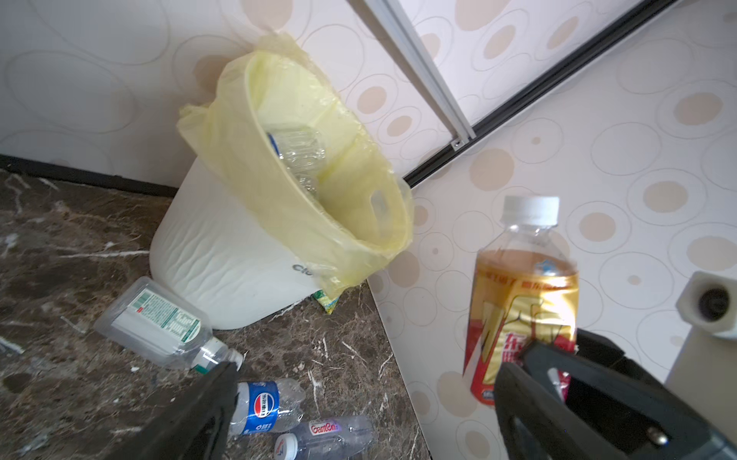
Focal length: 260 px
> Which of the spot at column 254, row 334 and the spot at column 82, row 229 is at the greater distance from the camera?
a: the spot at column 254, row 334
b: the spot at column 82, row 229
a
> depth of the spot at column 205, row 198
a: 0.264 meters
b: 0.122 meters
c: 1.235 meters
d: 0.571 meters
a
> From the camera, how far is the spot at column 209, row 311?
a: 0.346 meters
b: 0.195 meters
a
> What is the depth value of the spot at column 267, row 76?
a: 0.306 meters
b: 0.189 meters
a
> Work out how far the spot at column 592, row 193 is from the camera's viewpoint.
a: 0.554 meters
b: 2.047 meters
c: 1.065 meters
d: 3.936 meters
a
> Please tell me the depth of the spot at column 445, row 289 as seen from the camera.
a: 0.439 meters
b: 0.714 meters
b
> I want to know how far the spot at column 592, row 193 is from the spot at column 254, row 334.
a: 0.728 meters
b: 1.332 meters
a
